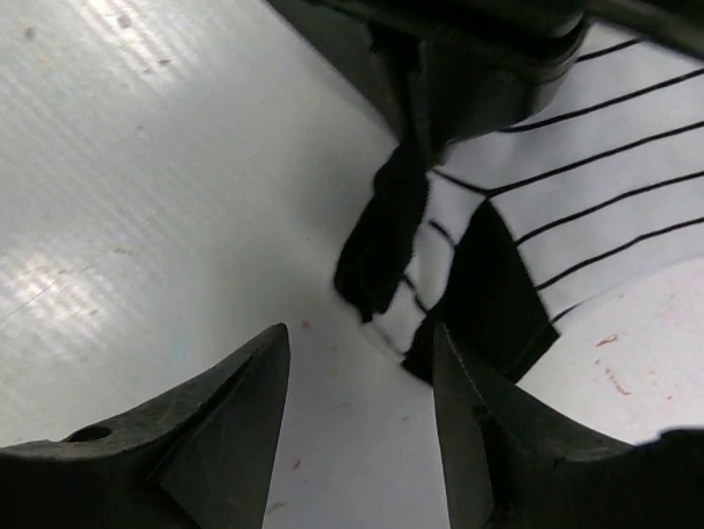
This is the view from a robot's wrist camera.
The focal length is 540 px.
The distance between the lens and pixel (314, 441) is 0.16 m.
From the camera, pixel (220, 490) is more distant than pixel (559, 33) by 0.03 m.
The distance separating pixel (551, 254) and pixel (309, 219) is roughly 0.08 m.
